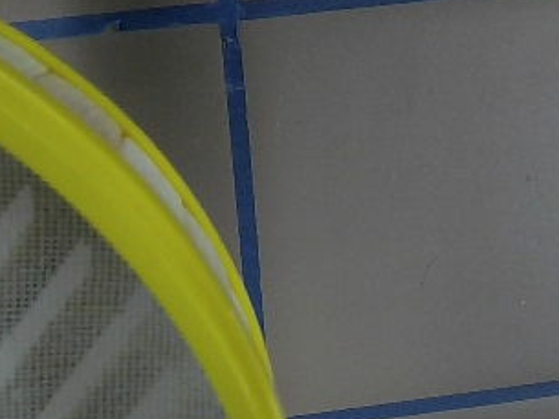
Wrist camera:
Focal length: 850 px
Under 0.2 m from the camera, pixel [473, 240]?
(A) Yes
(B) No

B

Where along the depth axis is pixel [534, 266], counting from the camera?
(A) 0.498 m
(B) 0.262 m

A

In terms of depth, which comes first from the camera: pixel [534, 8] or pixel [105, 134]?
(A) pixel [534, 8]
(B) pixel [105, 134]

B

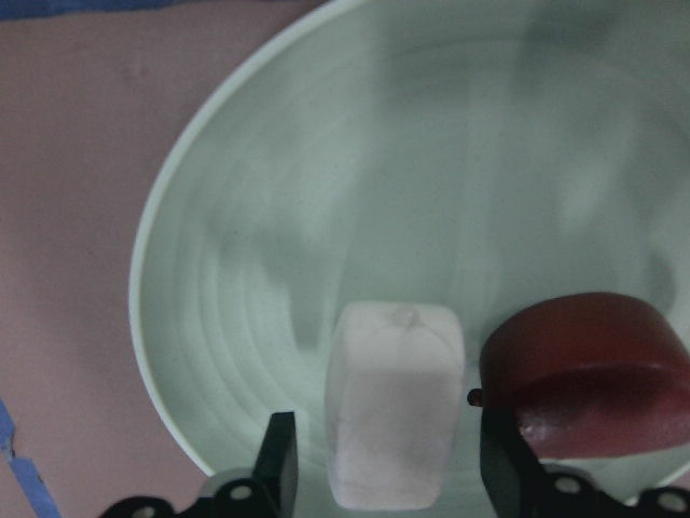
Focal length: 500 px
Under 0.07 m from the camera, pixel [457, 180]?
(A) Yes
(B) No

B

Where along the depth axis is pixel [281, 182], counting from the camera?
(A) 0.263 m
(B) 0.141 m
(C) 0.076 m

B

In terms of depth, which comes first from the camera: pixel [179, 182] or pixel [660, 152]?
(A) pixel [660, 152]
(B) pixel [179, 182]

B

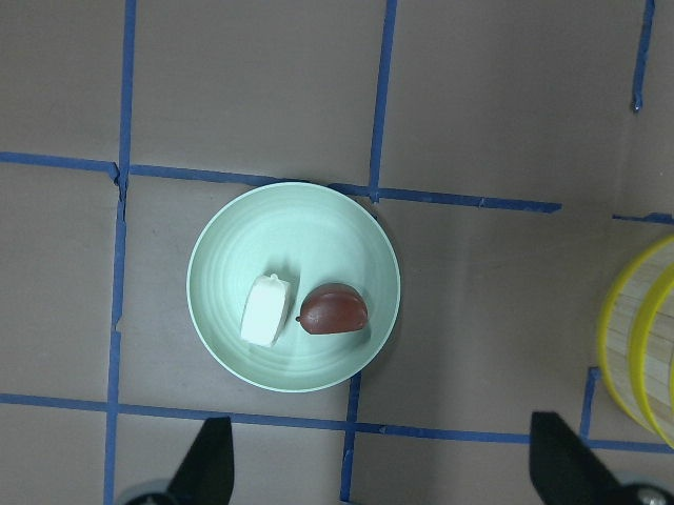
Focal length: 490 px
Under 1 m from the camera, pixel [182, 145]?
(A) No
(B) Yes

B

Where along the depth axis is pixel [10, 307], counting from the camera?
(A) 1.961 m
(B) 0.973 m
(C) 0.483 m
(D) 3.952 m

C

